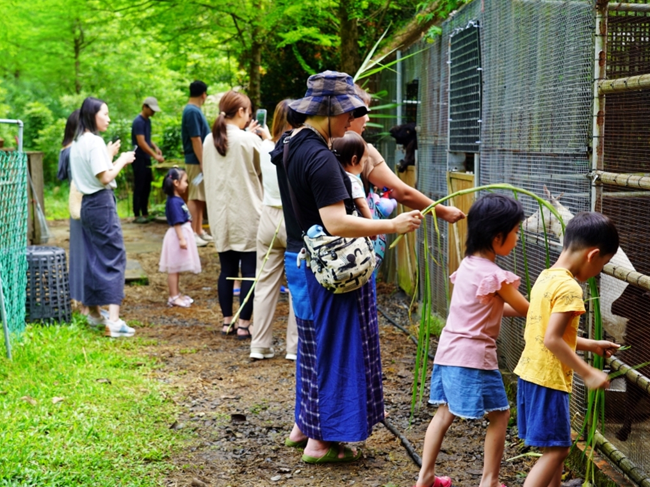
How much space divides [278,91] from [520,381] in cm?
961

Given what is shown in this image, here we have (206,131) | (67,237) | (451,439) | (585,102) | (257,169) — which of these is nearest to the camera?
(585,102)

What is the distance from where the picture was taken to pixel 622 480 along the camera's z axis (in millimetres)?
3476

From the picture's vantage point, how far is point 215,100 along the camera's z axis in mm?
18304

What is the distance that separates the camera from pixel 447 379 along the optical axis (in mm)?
3500

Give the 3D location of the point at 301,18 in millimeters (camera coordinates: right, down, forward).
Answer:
(-260, -2539, 8958)

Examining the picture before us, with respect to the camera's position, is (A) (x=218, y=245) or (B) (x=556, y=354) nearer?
(B) (x=556, y=354)

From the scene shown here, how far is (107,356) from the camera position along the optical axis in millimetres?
6236

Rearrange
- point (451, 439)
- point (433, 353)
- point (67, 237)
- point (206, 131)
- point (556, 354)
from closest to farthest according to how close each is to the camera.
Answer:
point (556, 354) < point (451, 439) < point (433, 353) < point (206, 131) < point (67, 237)

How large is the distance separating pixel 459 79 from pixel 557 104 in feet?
6.51

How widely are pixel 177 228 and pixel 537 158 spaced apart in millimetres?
4496

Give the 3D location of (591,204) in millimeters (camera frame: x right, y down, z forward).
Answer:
(1245, -183, 3699)

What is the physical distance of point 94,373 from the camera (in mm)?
5677

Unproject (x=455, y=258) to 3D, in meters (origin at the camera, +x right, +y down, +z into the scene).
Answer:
(0.98, 0.11, 6.00)

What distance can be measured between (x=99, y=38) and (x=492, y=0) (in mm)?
16315

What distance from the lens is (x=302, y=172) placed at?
3728 millimetres

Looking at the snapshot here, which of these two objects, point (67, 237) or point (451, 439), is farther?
point (67, 237)

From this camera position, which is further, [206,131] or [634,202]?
[206,131]

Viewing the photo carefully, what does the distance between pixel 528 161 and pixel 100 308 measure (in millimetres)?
4821

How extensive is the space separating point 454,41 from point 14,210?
3.75 metres

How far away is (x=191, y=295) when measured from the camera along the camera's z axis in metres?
8.87

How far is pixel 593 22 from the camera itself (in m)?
3.63

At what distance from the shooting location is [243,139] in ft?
22.6
